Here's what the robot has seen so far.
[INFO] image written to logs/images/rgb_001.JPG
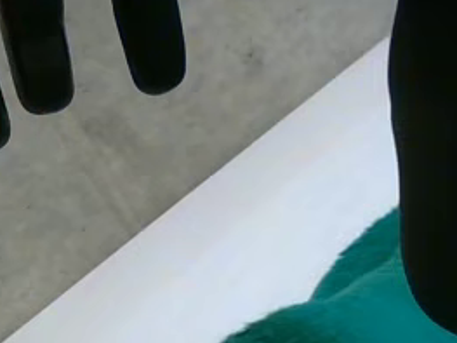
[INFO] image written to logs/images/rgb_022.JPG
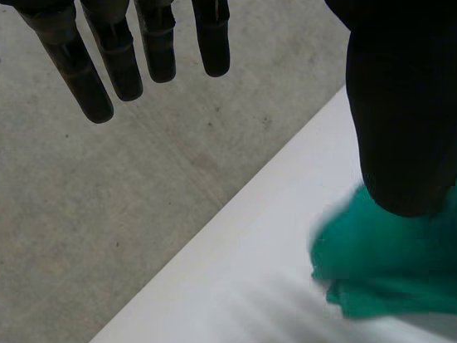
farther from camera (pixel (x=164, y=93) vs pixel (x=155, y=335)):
Pixel (x=164, y=93)
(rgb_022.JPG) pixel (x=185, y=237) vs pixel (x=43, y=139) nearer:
Pixel (x=43, y=139)
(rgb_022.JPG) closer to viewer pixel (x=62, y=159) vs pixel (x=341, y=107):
Pixel (x=62, y=159)
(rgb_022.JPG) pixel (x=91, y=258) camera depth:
61.2 cm
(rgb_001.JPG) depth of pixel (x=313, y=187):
56.2 cm
